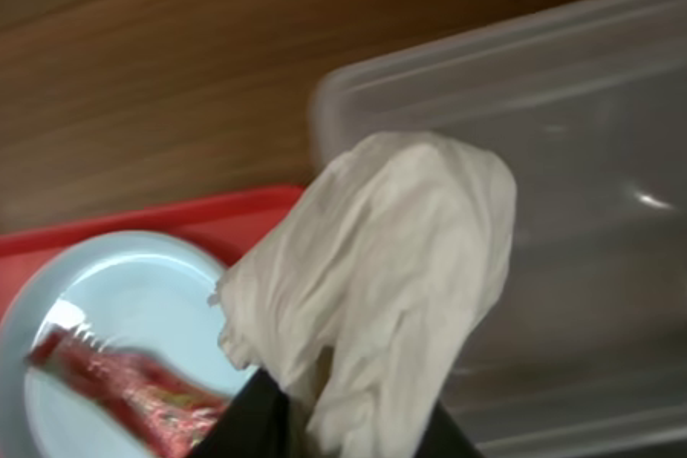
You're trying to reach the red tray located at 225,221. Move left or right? left
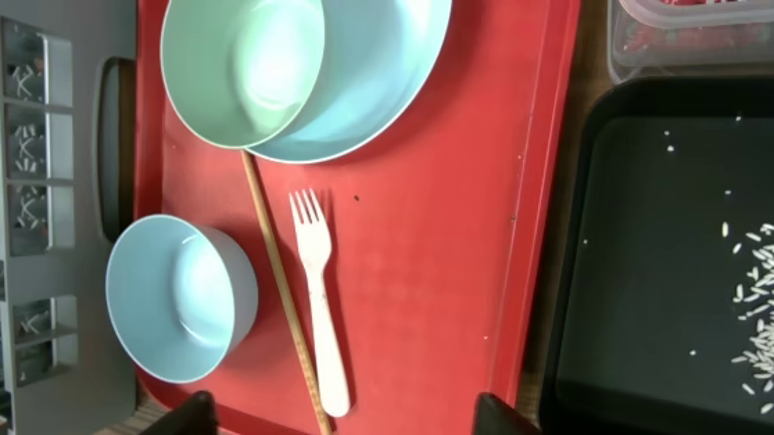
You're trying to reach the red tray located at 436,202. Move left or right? right
